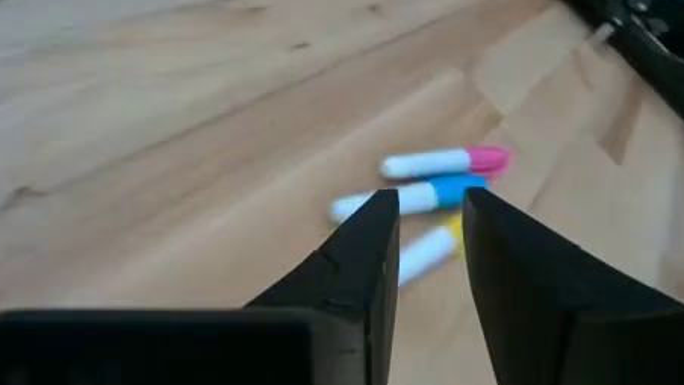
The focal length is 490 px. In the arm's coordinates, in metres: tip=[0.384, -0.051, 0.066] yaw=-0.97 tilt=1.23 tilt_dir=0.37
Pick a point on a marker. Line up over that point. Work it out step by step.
Marker: pixel (480, 159)
Where the gripper would land: (295, 333)
Gap right in the picture ~ 0.081 m
Gap up in the picture ~ 0.104 m
Picture right, in the arm's axes = (cos(yaw), sin(yaw)) = (cos(-0.97), sin(-0.97)) = (0.565, -0.825)
Picture up, in the arm's axes = (-sin(yaw), cos(yaw)) = (0.825, 0.565)
Move = gap right * picture right + gap up * picture up = 0.081 * (0.565, -0.825) + 0.104 * (0.825, 0.565) = (0.132, -0.008) m
Target = tip + move = (0.384, -0.051) + (0.132, -0.008) = (0.516, -0.059) m
Length of the move = sqrt(0.132**2 + (-0.008)**2) = 0.132 m
Already lined up (within 0.02 m)? 0.132 >= 0.02, so no
